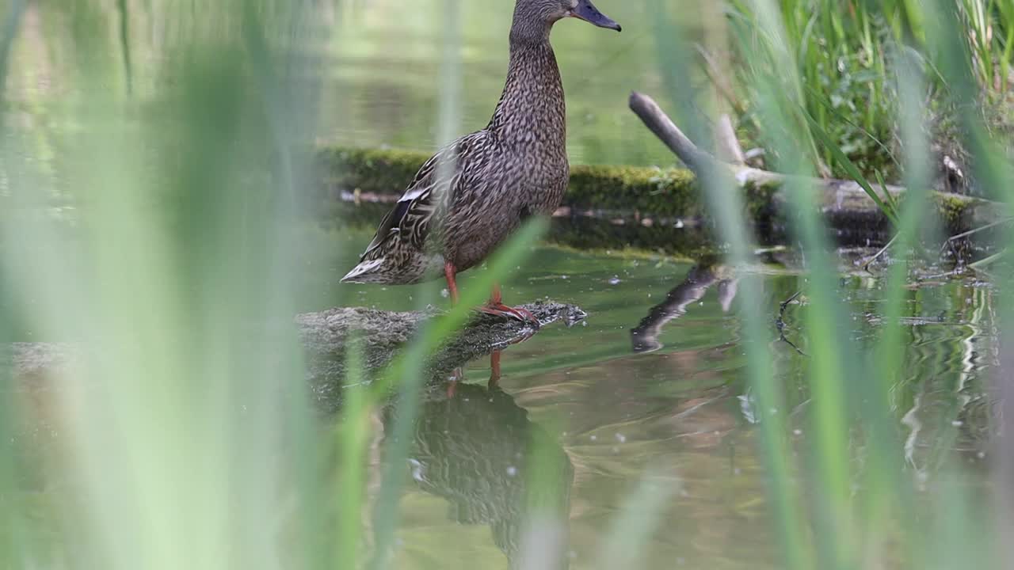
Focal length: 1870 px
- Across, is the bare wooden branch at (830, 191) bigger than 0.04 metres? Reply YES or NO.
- YES
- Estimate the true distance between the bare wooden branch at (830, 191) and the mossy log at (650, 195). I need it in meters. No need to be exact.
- around 0.4 metres
